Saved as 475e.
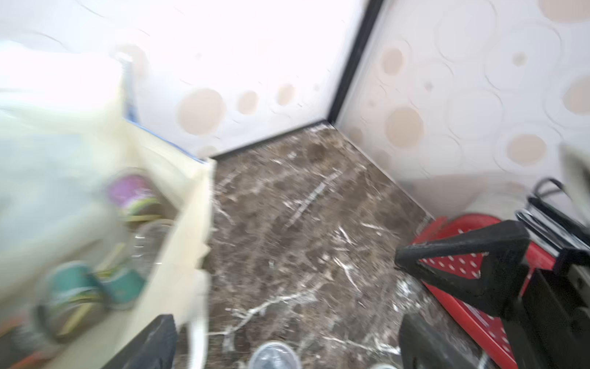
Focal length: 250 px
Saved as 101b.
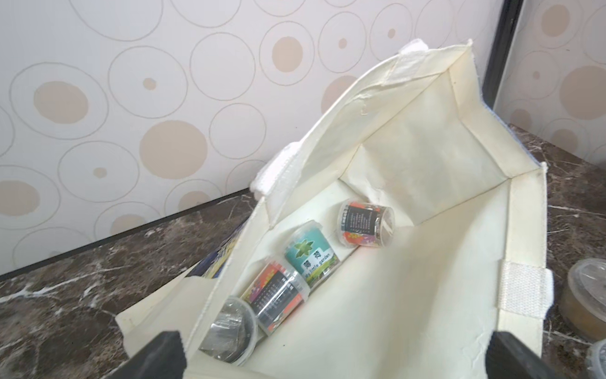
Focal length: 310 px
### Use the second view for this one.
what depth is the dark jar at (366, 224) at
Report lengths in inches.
Approximately 16.9 in.

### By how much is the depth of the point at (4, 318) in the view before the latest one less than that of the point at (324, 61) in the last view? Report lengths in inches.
11.4 in.

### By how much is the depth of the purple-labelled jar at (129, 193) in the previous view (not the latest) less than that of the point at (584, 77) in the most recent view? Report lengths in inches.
9.4 in.

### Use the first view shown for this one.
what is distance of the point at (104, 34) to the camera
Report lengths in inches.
Approximately 13.3 in.

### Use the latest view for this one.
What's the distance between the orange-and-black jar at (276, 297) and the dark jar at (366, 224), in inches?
Approximately 5.8 in.

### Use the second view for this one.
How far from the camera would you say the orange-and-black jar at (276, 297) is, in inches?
Approximately 15.0 in.

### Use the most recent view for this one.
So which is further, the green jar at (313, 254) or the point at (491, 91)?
The point at (491, 91).

